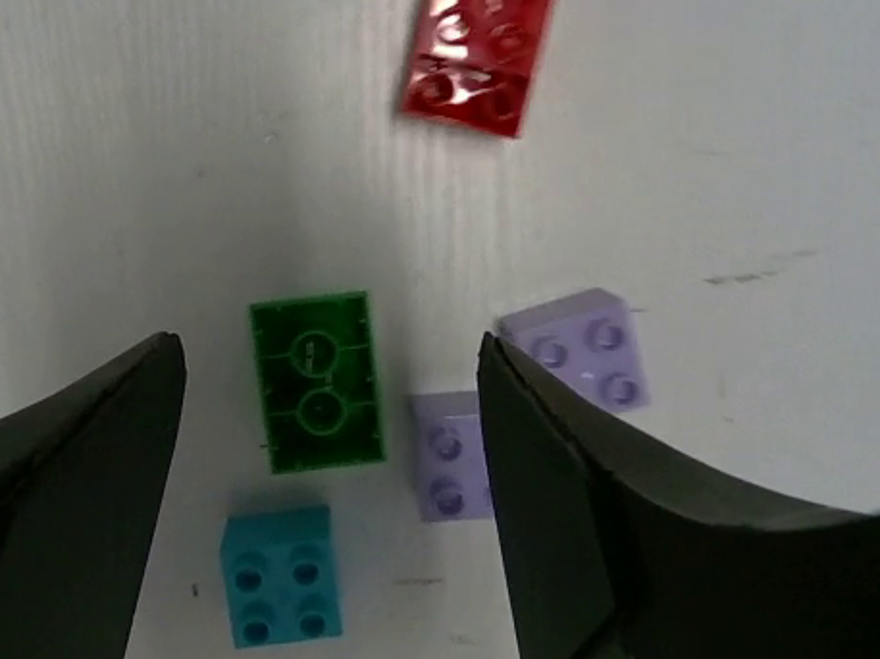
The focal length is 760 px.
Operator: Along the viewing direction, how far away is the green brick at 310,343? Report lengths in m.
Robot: 0.206 m
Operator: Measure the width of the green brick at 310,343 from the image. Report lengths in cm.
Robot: 3.1 cm
